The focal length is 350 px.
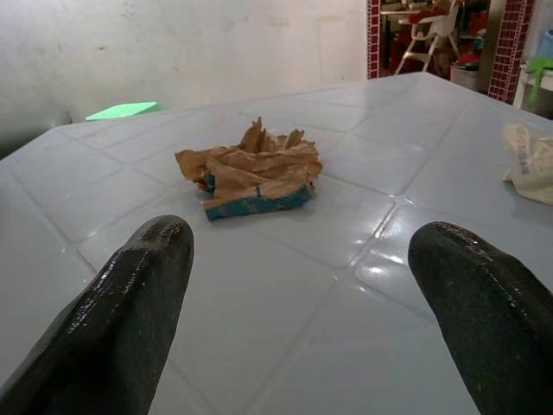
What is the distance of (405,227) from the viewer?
26.4cm

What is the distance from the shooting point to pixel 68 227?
1.078ft

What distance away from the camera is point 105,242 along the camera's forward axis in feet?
0.975

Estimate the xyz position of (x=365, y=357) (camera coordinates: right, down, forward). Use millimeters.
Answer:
(42, 73, 172)

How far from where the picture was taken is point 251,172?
13.94 inches

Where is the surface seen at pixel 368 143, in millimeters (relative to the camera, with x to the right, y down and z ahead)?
(107, -78, 423)

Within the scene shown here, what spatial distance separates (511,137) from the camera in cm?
28.7

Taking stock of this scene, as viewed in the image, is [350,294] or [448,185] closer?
[350,294]

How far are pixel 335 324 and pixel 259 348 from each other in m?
0.043

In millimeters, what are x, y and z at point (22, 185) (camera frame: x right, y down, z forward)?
(-329, -29, 446)

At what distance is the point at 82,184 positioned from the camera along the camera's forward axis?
42.0cm

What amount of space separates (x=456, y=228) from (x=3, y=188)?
1.731 ft

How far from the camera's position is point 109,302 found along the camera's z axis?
0.064m

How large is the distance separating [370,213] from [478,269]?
0.710 ft

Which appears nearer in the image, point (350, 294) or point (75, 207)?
point (350, 294)

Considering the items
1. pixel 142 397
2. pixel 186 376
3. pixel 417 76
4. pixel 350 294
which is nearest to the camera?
pixel 142 397

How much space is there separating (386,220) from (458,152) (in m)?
0.159

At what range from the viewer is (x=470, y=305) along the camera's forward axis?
76mm

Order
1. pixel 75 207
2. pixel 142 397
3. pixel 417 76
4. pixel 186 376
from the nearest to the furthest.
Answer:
pixel 142 397 < pixel 186 376 < pixel 75 207 < pixel 417 76

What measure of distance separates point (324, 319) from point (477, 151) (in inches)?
10.87

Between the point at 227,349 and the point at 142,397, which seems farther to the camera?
the point at 227,349

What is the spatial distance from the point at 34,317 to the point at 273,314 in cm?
15.7

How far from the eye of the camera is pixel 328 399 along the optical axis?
6.16 inches
